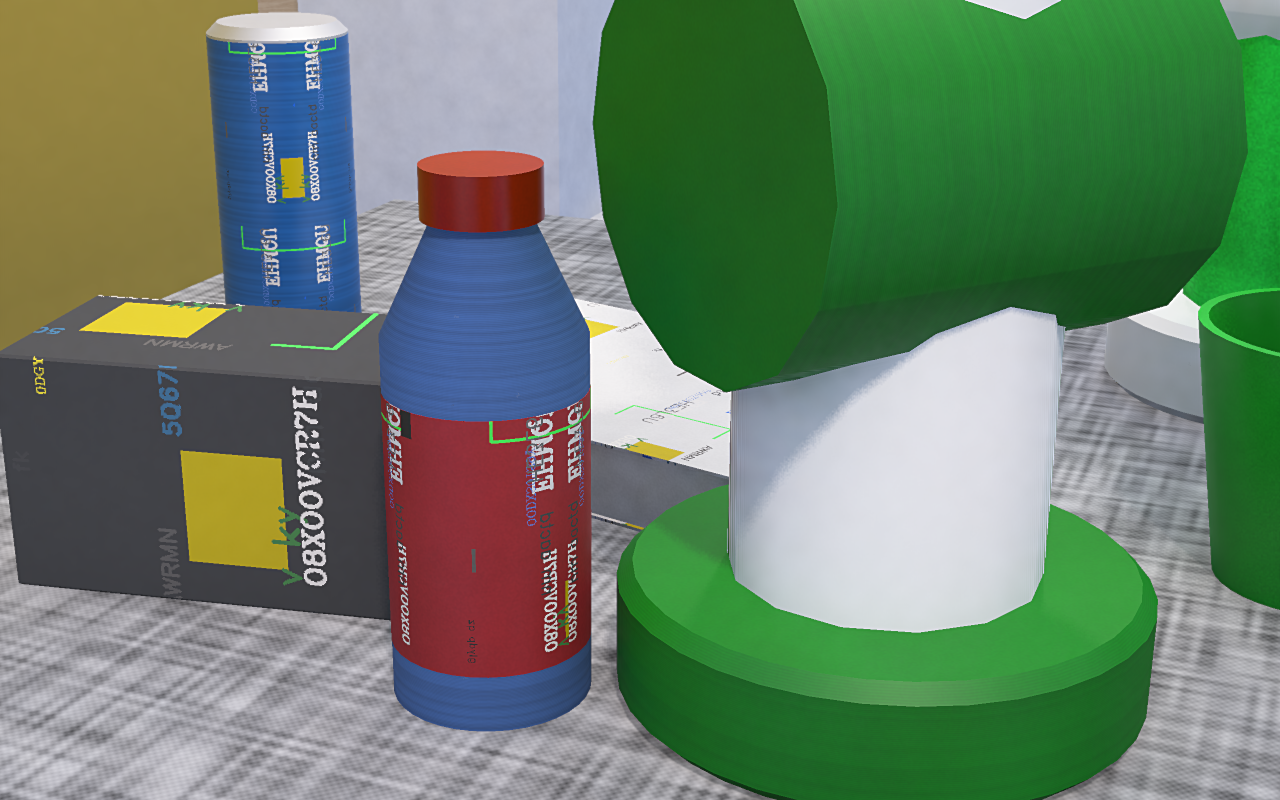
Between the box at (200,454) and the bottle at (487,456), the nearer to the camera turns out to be the bottle.
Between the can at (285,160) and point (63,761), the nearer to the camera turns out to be point (63,761).
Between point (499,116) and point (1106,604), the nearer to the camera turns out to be point (1106,604).
